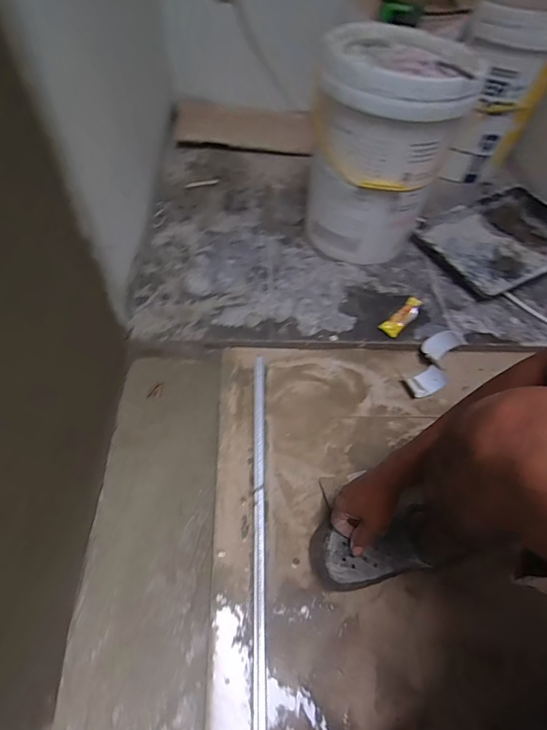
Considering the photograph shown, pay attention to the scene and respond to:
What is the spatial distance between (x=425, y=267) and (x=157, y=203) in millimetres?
694

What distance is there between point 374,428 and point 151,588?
476 millimetres

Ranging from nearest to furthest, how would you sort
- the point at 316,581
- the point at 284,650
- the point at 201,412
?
the point at 284,650 → the point at 316,581 → the point at 201,412

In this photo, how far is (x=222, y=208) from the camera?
3.411 feet

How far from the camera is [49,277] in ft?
2.27

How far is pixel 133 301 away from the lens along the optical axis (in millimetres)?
843

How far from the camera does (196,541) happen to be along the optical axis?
0.63m

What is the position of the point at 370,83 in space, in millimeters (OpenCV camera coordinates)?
(156, -455, 675)

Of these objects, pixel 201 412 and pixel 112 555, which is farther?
pixel 201 412

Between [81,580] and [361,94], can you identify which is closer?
[81,580]

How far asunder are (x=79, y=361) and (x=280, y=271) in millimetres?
487

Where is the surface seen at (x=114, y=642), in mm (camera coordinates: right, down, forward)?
(-239, 415, 547)

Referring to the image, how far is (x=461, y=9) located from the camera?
99.0 cm

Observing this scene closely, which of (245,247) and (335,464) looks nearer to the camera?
(335,464)

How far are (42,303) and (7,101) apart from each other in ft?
0.97

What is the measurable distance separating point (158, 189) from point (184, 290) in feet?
1.16

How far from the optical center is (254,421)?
2.330 feet

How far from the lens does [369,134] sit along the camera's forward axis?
73.9 cm

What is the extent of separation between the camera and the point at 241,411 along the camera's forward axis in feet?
2.41

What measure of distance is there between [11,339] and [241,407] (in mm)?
425

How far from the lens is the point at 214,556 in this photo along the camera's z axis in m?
0.59

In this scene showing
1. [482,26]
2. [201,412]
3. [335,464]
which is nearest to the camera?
[335,464]

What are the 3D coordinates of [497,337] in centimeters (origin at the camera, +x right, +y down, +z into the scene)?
(48.5, -5.5, 86.3)
